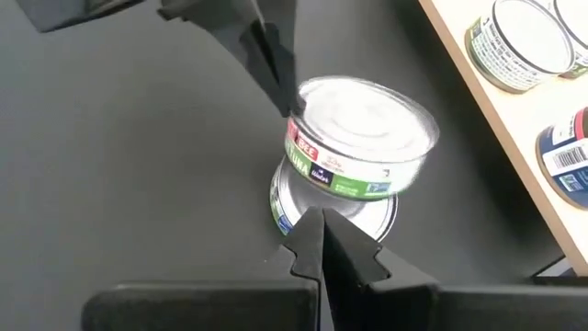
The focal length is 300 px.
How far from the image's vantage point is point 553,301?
3.5 cm

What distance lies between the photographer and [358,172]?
0.491 ft

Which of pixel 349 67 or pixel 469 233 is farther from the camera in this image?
pixel 349 67

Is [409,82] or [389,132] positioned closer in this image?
[389,132]

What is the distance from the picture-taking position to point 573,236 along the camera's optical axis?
0.23 metres

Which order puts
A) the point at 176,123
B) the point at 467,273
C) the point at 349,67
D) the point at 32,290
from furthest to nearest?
the point at 349,67 > the point at 467,273 > the point at 176,123 > the point at 32,290

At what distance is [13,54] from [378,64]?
29.0 centimetres

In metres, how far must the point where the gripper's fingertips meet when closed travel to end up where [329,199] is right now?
0.08

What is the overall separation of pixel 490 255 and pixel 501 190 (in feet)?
0.22

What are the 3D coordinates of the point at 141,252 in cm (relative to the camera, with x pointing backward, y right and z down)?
(-18.1, -9.5, 5.2)

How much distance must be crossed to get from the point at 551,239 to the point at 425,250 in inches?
5.70

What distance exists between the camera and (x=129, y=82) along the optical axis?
217mm

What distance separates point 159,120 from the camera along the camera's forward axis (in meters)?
0.21

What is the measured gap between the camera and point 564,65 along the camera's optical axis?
243 mm

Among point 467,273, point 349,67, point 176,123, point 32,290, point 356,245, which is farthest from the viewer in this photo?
point 349,67

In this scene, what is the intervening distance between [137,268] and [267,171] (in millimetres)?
104

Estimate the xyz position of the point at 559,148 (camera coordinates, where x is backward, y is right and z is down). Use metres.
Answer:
(-0.231, 0.203, -0.015)

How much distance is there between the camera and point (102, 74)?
0.21 m

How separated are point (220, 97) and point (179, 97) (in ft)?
0.10

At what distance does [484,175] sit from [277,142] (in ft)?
0.67

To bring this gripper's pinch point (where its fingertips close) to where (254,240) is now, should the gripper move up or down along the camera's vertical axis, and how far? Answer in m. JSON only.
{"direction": "down", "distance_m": 0.031}

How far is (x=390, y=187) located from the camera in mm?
157

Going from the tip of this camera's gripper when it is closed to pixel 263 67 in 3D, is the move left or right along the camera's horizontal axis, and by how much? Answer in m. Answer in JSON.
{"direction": "left", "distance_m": 0.028}

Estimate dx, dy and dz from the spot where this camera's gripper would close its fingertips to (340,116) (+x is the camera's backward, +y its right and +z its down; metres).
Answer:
(-0.053, 0.012, -0.046)

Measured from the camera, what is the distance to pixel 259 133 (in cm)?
23.3

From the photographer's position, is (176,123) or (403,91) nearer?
(176,123)

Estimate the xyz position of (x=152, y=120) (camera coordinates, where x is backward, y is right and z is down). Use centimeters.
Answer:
(-21.2, -10.4, -3.3)
